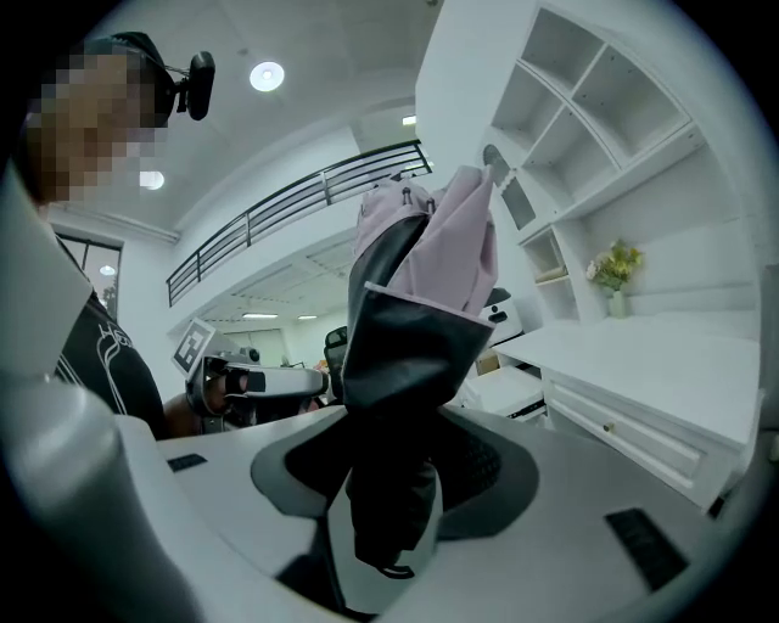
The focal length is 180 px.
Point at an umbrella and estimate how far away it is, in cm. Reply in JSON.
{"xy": [414, 304], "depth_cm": 7.7}
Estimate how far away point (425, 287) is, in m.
0.083
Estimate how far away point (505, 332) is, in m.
1.321
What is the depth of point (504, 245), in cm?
146.5
